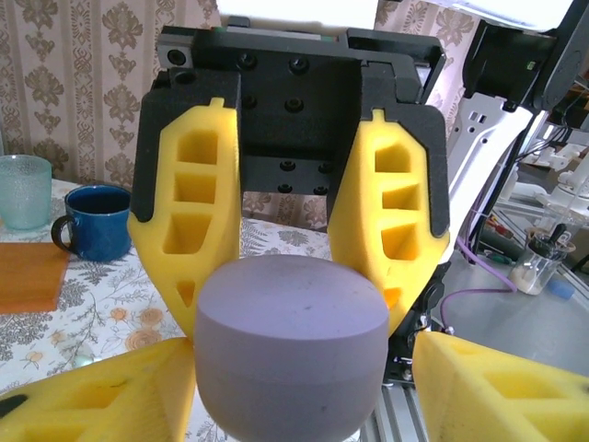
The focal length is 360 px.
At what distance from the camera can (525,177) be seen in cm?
122.5

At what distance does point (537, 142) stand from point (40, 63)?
91.9 cm

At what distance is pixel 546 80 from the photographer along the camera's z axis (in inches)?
13.11

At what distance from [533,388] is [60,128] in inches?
33.25

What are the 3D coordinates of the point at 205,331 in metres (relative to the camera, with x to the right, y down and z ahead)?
(-0.016, 0.020, 0.064)

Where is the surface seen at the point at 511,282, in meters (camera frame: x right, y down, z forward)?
(0.439, 0.125, 0.730)

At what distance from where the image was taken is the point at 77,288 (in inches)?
18.32

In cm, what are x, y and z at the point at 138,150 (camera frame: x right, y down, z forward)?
(-4.2, -1.9, 9.4)

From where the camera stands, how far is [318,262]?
86mm

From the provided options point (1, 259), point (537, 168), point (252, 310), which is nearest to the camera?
point (252, 310)

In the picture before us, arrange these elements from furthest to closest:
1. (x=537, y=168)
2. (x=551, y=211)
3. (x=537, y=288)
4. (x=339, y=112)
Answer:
1. (x=537, y=168)
2. (x=551, y=211)
3. (x=537, y=288)
4. (x=339, y=112)

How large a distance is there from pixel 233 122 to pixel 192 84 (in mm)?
18

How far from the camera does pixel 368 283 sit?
0.08 meters

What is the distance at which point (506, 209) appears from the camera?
45.48 inches

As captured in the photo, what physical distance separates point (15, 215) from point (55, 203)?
0.339 ft

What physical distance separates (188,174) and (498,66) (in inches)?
15.06

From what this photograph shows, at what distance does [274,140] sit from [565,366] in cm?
65.7

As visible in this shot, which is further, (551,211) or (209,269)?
(551,211)

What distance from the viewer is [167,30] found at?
118 mm

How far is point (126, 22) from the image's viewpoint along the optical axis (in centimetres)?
61.5

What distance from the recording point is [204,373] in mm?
65

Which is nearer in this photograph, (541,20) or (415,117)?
(415,117)

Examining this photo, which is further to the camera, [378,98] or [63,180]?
[63,180]
